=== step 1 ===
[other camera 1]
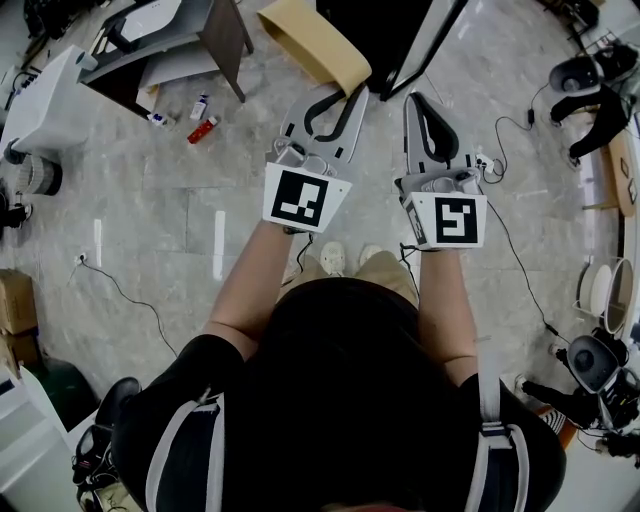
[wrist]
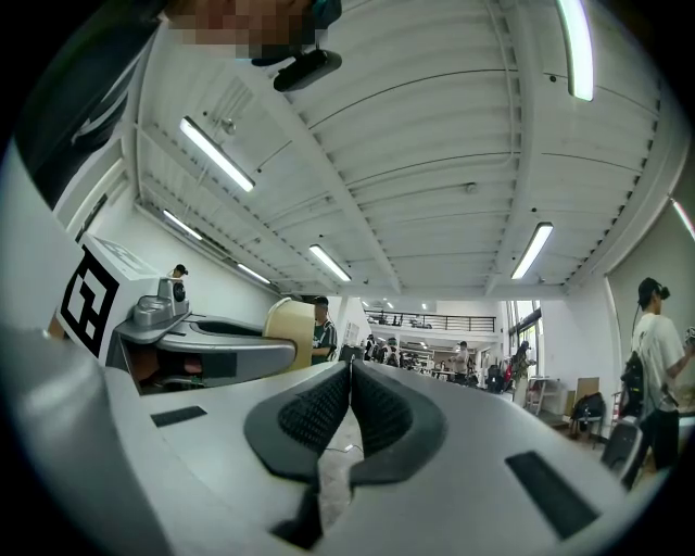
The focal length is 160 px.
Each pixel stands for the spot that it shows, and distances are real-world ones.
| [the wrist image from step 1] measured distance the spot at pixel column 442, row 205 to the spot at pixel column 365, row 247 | 1.47 m |
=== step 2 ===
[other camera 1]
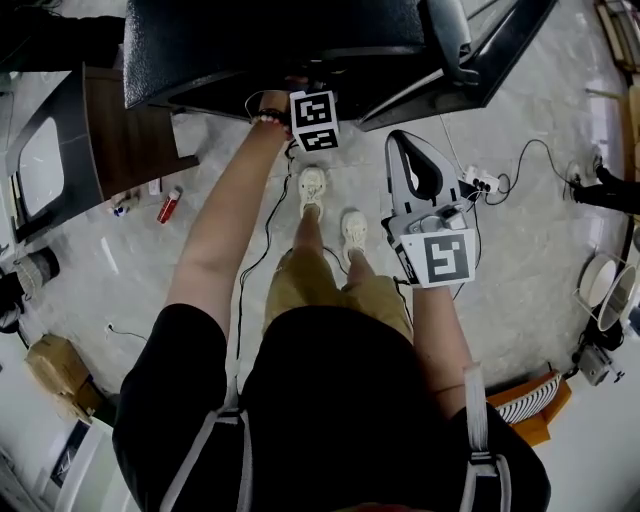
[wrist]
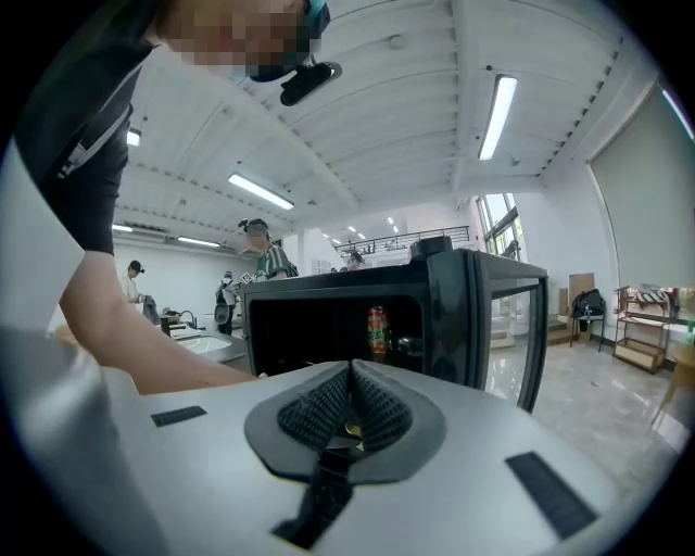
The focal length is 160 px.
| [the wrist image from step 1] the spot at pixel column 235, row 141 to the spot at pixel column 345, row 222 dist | 1.92 m |
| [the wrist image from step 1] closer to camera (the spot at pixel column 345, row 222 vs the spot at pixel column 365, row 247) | The spot at pixel column 345, row 222 |
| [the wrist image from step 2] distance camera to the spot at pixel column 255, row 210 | 3.19 m |
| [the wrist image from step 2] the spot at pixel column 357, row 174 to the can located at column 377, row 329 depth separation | 2.13 m |
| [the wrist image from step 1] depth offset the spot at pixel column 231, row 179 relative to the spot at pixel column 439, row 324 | -3.32 m |
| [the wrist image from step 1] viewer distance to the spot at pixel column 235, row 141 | 1.46 m |
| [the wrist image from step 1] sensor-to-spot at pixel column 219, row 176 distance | 2.00 m |
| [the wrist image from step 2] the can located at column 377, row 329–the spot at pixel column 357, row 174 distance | 2.83 m |
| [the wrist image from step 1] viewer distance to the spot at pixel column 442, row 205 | 1.78 m |
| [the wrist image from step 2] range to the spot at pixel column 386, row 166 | 2.33 m |
